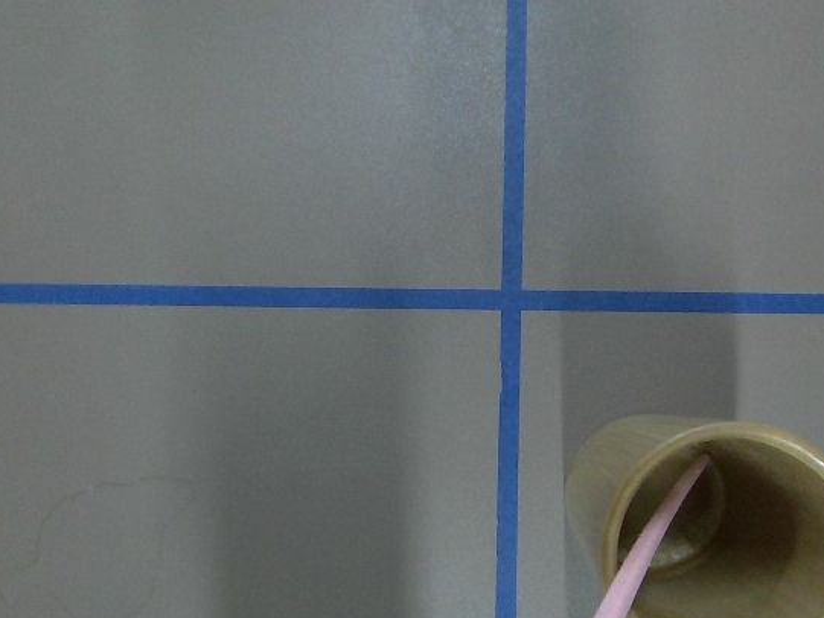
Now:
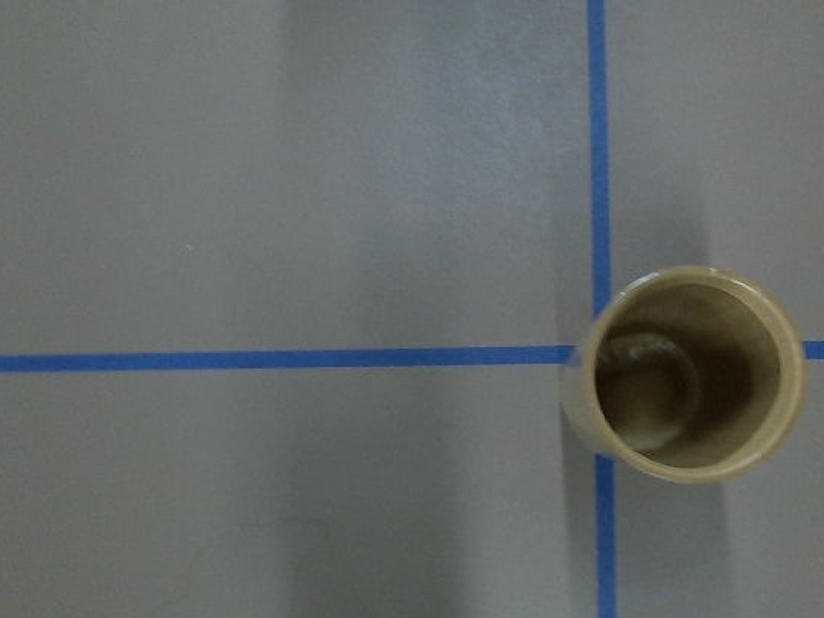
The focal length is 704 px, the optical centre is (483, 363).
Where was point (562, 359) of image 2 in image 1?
[465, 305]
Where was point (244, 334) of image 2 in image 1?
[102, 264]
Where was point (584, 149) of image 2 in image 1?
[500, 64]
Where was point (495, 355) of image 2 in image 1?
[390, 298]
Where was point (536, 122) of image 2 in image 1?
[447, 29]
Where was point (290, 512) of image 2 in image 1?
[152, 468]
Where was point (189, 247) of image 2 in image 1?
[40, 162]
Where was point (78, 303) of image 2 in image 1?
out of view
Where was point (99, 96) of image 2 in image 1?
out of view
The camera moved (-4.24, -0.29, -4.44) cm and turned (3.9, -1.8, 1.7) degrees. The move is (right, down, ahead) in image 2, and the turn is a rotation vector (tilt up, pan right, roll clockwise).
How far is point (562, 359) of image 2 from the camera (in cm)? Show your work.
Match in image 1: (465, 305)
Lens distortion: small
Without the rotation = (465, 305) rotated by (-3.9, 1.8, -1.7) degrees = (486, 353)
Shift in x = 486 - 562 = -76 px
Pixels from centre = 486 - 483 = 3 px
Depth = (focal length · move right - pixels from centre · move ahead) / shift = (704 · (-4.24) - 3 · (-4.44)) / (-76) = (-2984.96 - (-13.32)) / (-76) = -2971.64 / (-76) = 39.1 cm
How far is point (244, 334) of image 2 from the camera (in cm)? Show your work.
Match in image 1: (102, 264)
Lens distortion: small
Without the rotation = (102, 264) rotated by (-3.9, 1.8, -1.7) degrees = (131, 324)
Shift in x = 131 - 244 = -113 px
Pixels from centre = 131 - 483 = -352 px
Depth = (focal length · move right - pixels from centre · move ahead) / shift = (704 · (-4.24) - (-352) · (-4.44)) / (-113) = (-2984.96 - 1562.88) / (-113) = -4547.84 / (-113) = 40.2 cm
